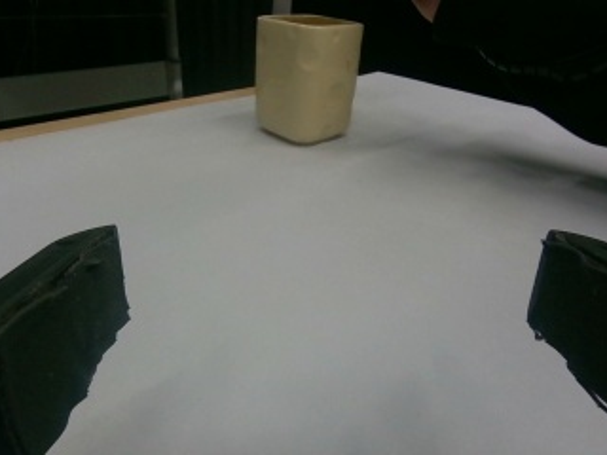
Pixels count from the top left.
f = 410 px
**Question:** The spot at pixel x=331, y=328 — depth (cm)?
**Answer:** 20.4

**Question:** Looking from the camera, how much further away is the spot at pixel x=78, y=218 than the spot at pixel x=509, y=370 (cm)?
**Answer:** 7.6

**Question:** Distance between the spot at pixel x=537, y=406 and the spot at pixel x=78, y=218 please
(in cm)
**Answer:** 27.8

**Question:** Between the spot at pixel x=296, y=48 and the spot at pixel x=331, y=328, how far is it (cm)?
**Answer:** 26.4

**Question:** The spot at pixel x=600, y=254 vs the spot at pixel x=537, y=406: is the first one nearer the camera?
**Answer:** yes

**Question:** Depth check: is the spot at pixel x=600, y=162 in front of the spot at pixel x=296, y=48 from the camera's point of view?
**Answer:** no

